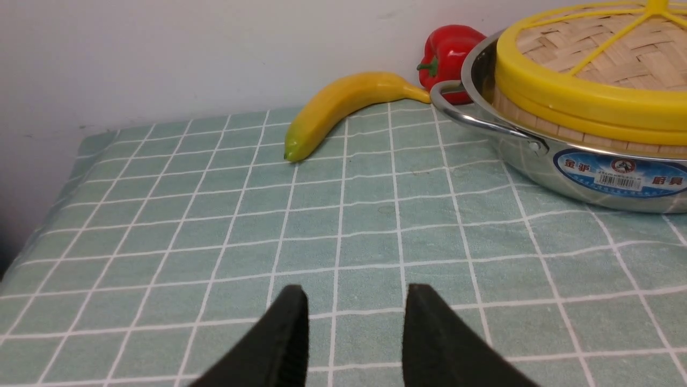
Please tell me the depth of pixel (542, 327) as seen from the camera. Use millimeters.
287
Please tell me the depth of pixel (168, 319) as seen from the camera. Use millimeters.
331
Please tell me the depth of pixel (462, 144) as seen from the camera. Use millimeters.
452
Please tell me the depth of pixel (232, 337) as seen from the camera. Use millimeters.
311
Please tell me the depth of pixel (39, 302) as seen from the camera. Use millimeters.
361
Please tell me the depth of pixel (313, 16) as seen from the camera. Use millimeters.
514
